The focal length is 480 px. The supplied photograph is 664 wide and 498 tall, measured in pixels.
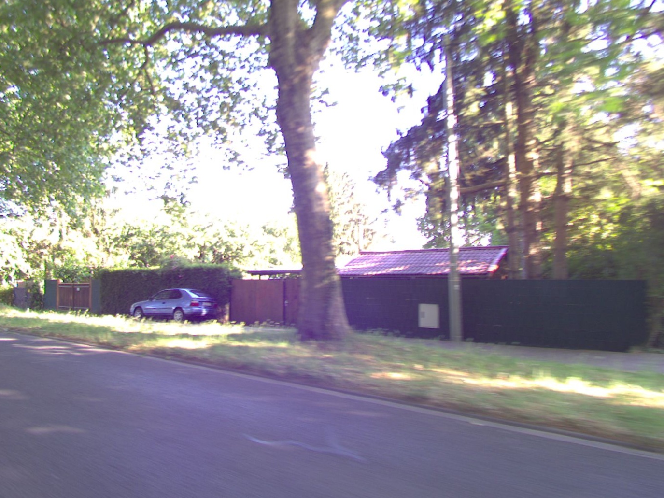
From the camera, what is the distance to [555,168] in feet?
54.1

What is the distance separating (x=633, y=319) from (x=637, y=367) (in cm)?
327

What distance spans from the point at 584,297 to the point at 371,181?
5.98 metres

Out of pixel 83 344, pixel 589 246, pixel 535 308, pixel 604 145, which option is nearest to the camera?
pixel 83 344

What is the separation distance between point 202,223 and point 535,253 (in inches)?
671

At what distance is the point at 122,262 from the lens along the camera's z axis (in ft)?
107

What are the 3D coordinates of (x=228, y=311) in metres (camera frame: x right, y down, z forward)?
(-4.28, 2.52, 19.50)

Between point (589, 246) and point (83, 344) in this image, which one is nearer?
point (83, 344)

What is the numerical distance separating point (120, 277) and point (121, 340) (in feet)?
50.8

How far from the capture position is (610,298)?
476 inches

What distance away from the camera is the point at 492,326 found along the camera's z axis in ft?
44.2

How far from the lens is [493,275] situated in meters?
16.5

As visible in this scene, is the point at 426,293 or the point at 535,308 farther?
the point at 426,293

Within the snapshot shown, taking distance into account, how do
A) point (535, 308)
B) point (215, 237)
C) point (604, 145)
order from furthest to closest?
point (215, 237) → point (604, 145) → point (535, 308)

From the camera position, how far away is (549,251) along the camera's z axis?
617 inches

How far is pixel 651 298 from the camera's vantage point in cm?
1167

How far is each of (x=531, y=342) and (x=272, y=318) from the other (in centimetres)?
891

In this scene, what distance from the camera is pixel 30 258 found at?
3135cm

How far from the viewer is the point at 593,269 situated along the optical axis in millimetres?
14840

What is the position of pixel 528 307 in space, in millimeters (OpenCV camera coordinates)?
(4963, 1474, 12994)

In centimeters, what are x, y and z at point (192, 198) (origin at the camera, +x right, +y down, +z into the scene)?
(-413, -145, 1395)

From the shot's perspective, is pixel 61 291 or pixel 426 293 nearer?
pixel 426 293

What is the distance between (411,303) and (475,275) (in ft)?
9.91
